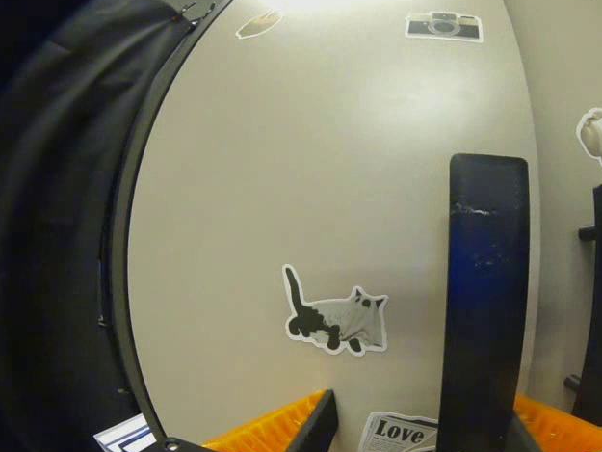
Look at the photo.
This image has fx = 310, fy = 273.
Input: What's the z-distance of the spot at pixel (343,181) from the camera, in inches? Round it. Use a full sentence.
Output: In camera coordinates, the spot at pixel (343,181) has a depth of 6 inches.
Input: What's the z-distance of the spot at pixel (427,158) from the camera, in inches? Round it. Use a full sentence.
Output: In camera coordinates, the spot at pixel (427,158) has a depth of 5 inches.
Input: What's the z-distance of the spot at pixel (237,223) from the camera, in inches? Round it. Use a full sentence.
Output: In camera coordinates, the spot at pixel (237,223) has a depth of 7 inches.
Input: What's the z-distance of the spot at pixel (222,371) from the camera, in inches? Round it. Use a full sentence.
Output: In camera coordinates, the spot at pixel (222,371) has a depth of 6 inches.
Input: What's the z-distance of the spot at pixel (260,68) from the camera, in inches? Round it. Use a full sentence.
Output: In camera coordinates, the spot at pixel (260,68) has a depth of 7 inches.
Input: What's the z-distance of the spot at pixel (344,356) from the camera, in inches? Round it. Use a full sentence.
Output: In camera coordinates, the spot at pixel (344,356) has a depth of 5 inches.
